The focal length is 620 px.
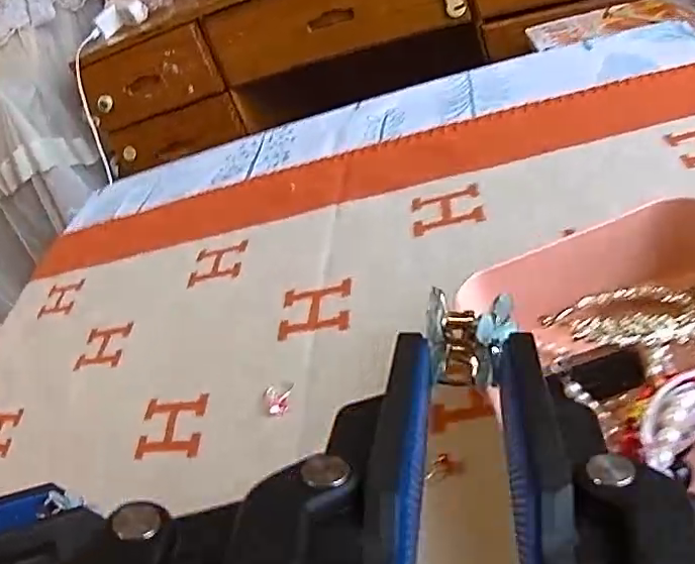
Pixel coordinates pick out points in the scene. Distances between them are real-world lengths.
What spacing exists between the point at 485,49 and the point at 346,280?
79.4cm

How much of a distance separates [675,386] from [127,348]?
1.134 feet

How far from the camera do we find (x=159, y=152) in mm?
1272

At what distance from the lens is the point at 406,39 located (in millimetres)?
1041

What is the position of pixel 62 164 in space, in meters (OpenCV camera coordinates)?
(-0.657, -0.238, 1.282)

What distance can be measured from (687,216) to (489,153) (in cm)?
19.2

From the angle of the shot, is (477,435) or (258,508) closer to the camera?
(258,508)

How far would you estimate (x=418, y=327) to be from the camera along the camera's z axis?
321 millimetres

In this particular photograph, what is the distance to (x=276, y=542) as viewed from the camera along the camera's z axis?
0.239 ft

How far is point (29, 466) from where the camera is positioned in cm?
35.6

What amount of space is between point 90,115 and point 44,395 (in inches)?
37.70

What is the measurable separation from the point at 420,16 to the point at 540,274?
2.799 feet

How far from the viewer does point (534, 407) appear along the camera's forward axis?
0.096 metres

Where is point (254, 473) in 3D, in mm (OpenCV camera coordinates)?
(-48, 94, 291)

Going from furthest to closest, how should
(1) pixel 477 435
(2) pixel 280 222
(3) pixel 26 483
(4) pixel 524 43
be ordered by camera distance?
(4) pixel 524 43 > (2) pixel 280 222 > (3) pixel 26 483 > (1) pixel 477 435

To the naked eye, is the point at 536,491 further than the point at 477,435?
No

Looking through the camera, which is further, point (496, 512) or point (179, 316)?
point (179, 316)

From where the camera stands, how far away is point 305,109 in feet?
4.050

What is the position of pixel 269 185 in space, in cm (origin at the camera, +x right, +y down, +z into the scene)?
(-6.7, -7.9, 51.3)

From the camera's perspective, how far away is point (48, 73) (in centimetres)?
124.6

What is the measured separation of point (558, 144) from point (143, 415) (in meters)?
0.323

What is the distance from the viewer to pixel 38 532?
152 mm

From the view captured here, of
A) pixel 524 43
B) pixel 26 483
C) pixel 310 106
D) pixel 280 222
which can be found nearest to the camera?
pixel 26 483
